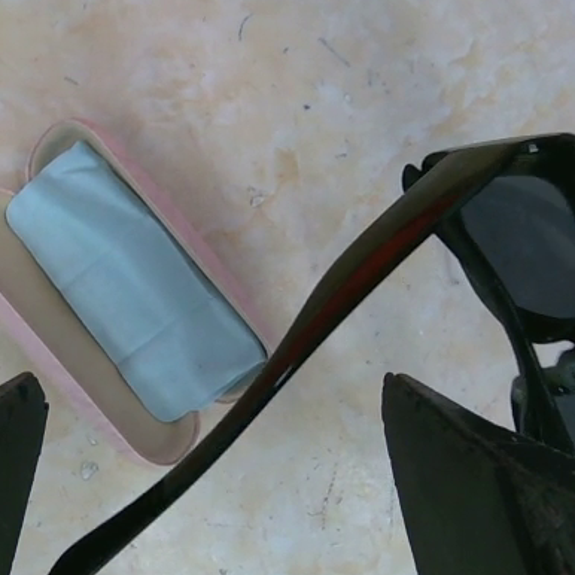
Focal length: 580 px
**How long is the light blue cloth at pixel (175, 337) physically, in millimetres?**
138mm

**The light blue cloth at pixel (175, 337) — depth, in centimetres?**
29.6cm

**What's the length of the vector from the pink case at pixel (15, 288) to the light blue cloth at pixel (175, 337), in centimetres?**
8.1cm

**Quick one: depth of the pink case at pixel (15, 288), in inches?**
10.3in

